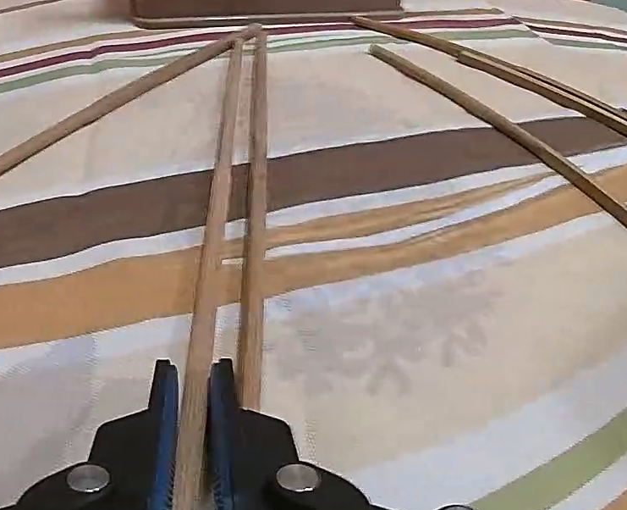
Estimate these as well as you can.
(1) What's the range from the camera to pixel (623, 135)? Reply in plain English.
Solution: The estimated depth of pixel (623, 135) from the camera is 26.9 cm.
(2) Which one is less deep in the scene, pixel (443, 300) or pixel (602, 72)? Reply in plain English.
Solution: Measured from the camera, the closer of pixel (443, 300) and pixel (602, 72) is pixel (443, 300).
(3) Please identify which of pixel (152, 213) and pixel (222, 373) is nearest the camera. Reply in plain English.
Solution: Between pixel (152, 213) and pixel (222, 373), the one closer to the camera is pixel (222, 373).
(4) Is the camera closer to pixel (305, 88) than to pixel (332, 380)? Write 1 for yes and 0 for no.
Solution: 0
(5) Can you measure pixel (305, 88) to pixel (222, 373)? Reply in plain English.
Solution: Pixel (305, 88) and pixel (222, 373) sit about 16.6 cm from each other.
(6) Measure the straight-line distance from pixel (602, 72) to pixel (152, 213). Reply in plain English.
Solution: Pixel (602, 72) and pixel (152, 213) are 34.6 cm apart.
